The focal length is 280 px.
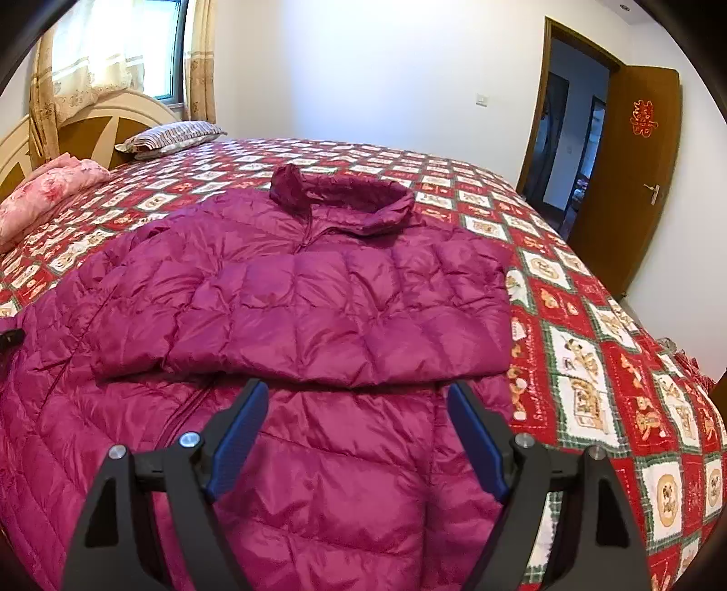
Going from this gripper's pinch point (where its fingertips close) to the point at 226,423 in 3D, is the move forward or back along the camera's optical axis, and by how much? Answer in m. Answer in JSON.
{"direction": "back", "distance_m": 0.051}

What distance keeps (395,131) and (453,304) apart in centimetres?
187.1

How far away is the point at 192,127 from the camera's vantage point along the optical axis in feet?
3.45

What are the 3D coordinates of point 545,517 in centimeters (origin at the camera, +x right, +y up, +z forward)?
(10.6, -11.5, 9.6)

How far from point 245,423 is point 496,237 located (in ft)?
1.40

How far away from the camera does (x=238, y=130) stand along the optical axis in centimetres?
172.6

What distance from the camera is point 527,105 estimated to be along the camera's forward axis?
1255 mm

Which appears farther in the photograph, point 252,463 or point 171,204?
point 171,204

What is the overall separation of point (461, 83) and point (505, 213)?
1.59 metres

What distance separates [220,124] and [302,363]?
215.8cm

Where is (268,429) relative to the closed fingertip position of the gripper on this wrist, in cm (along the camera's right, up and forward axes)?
(-4.6, -2.4, 0.2)

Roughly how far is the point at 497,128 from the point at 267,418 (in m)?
2.11

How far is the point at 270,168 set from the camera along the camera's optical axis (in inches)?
23.55

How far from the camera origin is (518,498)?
0.05 metres

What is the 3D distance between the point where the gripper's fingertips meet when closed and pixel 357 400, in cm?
2.2

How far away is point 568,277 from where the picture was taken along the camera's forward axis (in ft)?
1.05

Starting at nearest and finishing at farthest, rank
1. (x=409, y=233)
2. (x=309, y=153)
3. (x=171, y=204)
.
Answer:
(x=409, y=233), (x=171, y=204), (x=309, y=153)

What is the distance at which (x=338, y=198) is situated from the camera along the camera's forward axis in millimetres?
372

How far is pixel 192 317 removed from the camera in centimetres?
16.2

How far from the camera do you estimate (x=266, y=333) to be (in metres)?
0.16

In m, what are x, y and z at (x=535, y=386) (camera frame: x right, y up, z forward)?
(0.137, -0.056, 0.175)

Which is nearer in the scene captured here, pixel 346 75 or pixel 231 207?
pixel 231 207

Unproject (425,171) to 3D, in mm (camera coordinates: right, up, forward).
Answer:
(201, 398, 703)

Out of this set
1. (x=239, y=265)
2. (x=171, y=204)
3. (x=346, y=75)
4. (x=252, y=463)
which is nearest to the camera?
(x=252, y=463)

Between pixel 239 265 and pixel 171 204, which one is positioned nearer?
pixel 239 265

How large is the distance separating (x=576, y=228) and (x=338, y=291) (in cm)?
262.4

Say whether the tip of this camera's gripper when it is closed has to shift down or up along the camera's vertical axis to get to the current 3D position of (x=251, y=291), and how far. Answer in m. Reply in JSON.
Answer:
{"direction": "up", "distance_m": 0.052}
